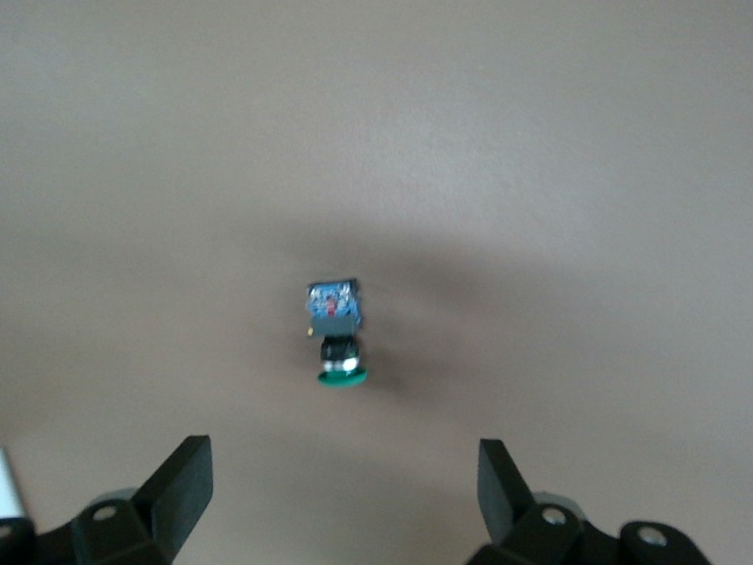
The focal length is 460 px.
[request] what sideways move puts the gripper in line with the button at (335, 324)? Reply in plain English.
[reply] Seen from the wrist camera, the button at (335, 324) is offset from the fingertips by 20 mm left.
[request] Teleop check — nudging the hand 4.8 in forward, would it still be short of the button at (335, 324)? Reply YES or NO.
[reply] YES
